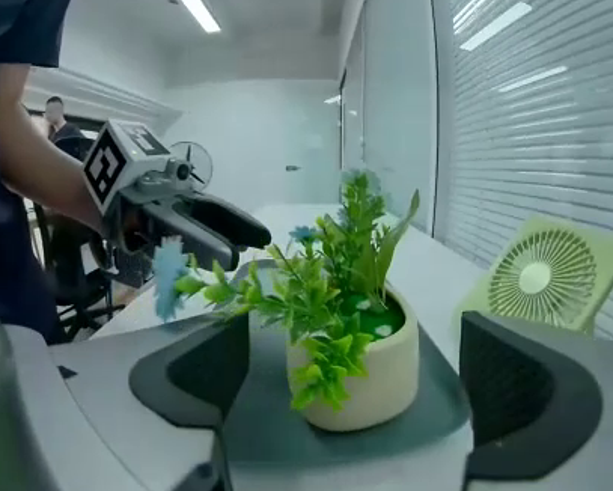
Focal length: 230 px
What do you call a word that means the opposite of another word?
An antonym
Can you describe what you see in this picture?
A potted plant with green leaves and blue flowers sits on a dark mat on a white table, with a green fan to the right and a person's arm beside another gripper on the left.
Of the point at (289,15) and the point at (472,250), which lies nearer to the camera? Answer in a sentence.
Of the point at (289,15) and the point at (472,250), the camera is closer to the point at (472,250).
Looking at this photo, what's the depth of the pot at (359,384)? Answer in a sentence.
The camera is separated from the pot at (359,384) by 14 cm.
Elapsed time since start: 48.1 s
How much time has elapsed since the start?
48.1 seconds
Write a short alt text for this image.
Grippers around a leafy potted plant on an office table.
